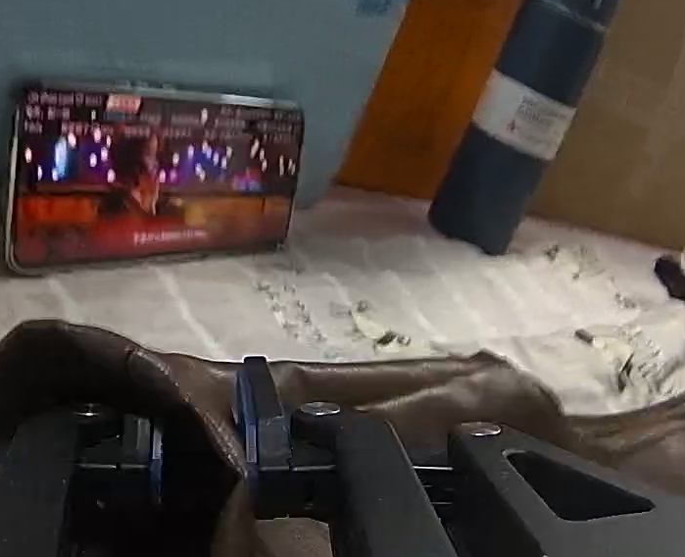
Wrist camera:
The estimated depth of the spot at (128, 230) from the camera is 29 cm.
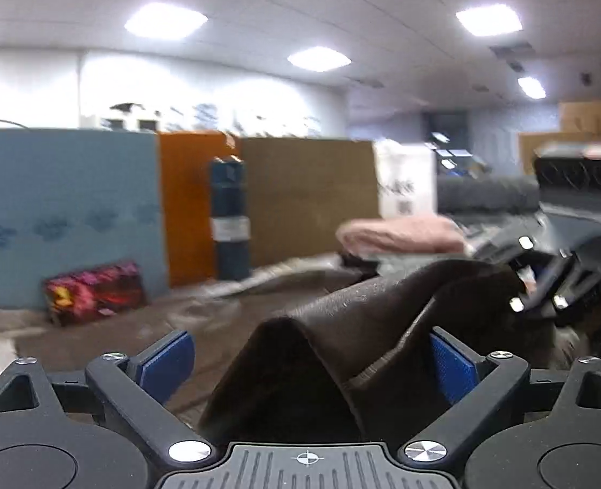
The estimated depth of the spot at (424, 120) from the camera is 563 cm.
